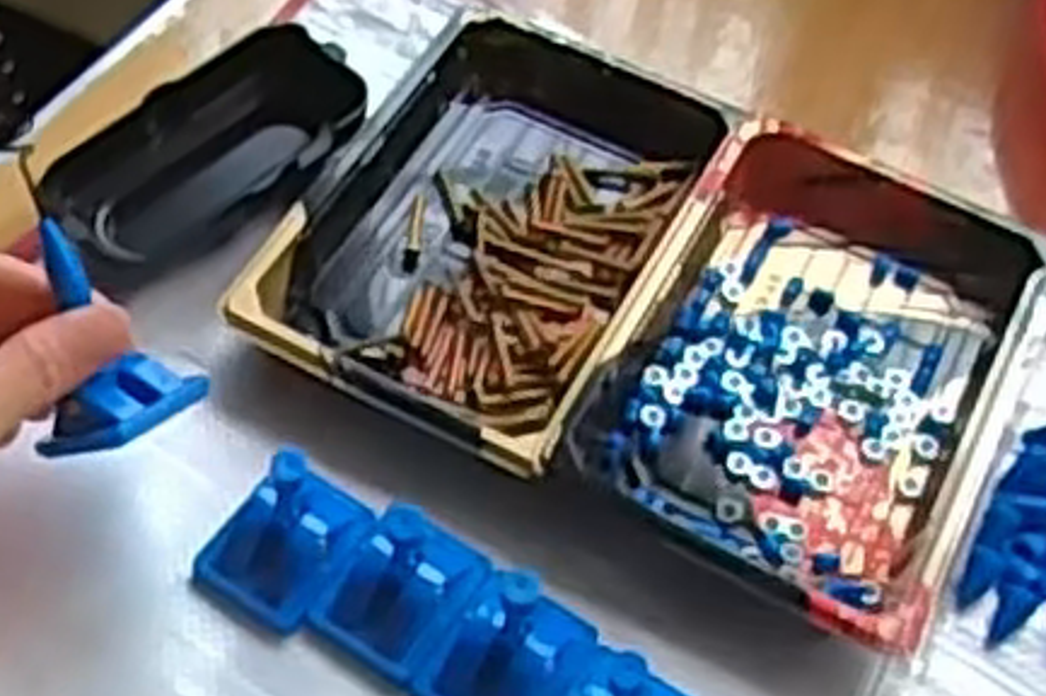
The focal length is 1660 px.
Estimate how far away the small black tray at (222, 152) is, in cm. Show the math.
Edge pixels: (76, 246), (343, 58)
Physical size ~ 10.6 cm
Size in the image = sqrt((343 - 76)**2 + (246 - 58)**2) = 327 px
Depth = focal length * physical size / size in the image = 1660 * 10.6 / 327 = 53.8 cm
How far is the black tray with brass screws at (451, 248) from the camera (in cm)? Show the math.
Edge pixels: (589, 50), (371, 407)
Physical size ~ 13.5 cm
Size in the image = sqrt((589 - 371)**2 + (407 - 50)**2) = 418 px
Depth = focal length * physical size / size in the image = 1660 * 13.5 / 418 = 53.6 cm
